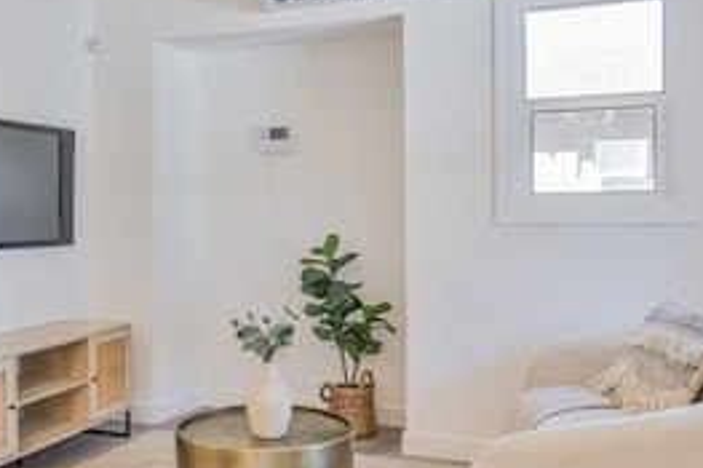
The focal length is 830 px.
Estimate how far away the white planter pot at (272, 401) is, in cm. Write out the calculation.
Edges: (272, 363), (266, 440)
Real size ≈ 28.0 cm
Apparent size = √((272 − 266)² + (440 − 363)²) = 77 px
Depth = focal length × real size / apparent size = 830 × 28.0 / 77 = 301.8 cm
